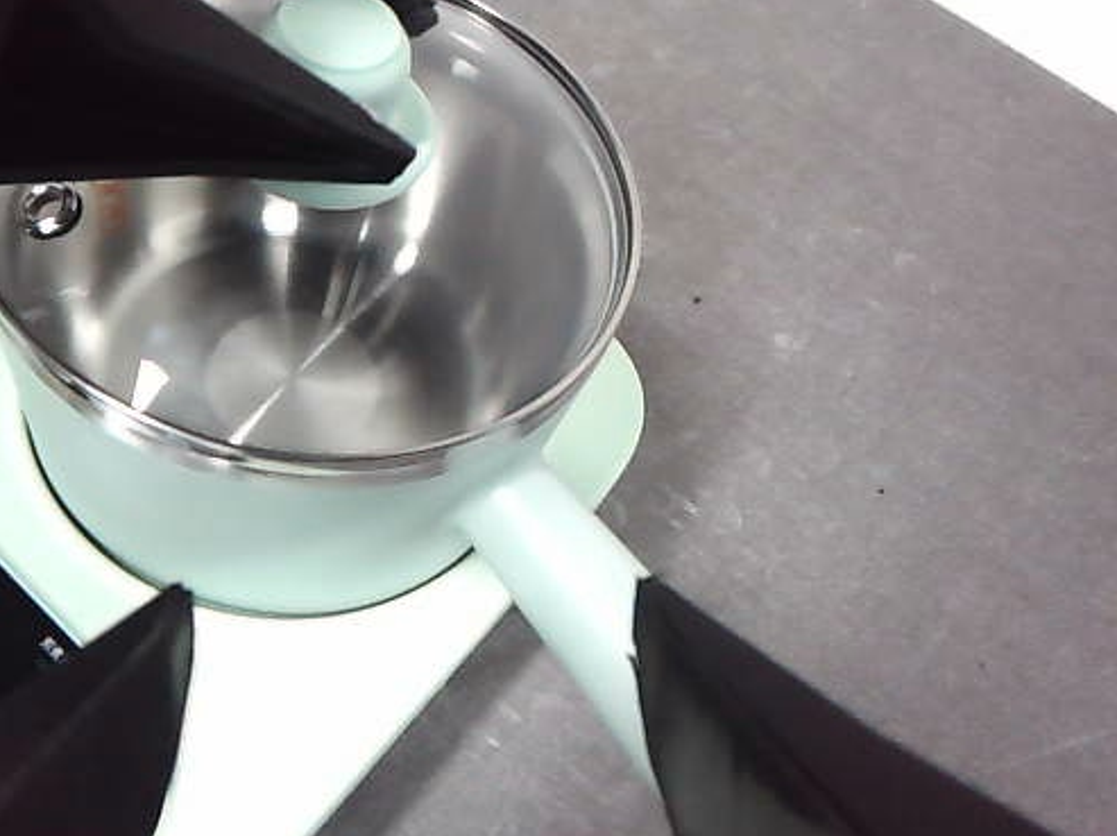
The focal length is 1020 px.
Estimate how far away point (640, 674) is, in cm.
11.6
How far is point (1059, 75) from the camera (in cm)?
56.8
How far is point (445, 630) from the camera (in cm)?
27.9
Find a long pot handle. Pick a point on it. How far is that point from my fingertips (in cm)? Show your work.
Where the fingertips would meet: pixel (420, 615), depth ≈ 12.3 cm
Long pot handle: pixel (563, 565), depth ≈ 22.6 cm
Ahead = object depth - fingertip depth = 22.6 - 12.3 = 10.3 cm
Right of the fingertips ≈ 3.2 cm
Down from the fingertips ≈ 1.4 cm
Total distance = √(ahead² + right² + down²) = √(10.3² + 3.2² + 1.4²) = 10.9 cm
